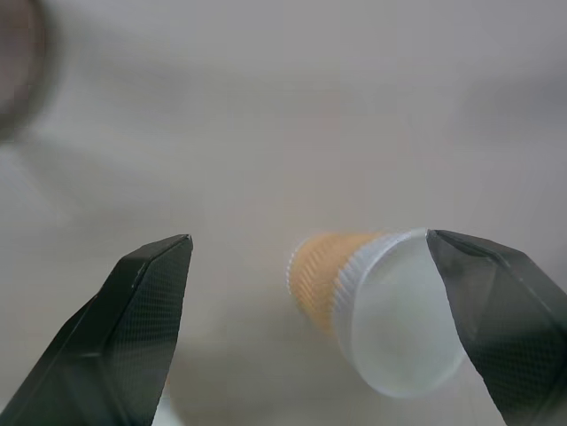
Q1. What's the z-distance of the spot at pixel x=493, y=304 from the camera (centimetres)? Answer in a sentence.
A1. It's roughly 7.4 cm from the lens.

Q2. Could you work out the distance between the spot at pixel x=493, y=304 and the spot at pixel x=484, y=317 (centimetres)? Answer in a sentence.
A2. It's about 0.4 cm.

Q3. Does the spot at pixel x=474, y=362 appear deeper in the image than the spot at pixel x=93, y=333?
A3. Yep

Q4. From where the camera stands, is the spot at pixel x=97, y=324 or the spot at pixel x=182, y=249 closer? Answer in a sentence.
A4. That's the spot at pixel x=97, y=324.

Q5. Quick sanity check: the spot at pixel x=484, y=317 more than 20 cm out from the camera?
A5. Nope

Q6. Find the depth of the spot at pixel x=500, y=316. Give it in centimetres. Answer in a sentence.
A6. Its depth is about 7.2 cm.

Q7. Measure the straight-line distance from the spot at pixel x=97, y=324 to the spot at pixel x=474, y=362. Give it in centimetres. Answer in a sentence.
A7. It's about 8.0 cm.

